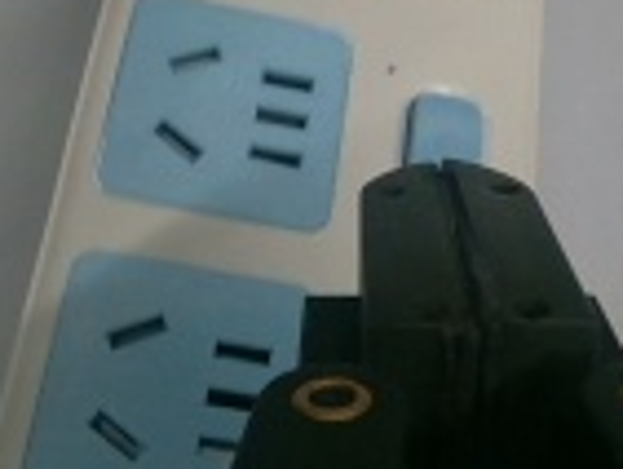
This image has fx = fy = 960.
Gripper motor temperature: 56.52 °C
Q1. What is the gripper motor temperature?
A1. 56.52 °C

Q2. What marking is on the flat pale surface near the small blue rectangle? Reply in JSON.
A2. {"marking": "small dark dot"}

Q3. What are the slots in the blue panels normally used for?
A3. They are normally used for plugging in electrical devices.

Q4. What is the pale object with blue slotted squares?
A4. It is a power strip.

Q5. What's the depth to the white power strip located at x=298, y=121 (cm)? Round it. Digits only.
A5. 14

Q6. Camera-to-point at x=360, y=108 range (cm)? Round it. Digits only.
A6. 15

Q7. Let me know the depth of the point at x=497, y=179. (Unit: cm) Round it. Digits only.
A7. 11

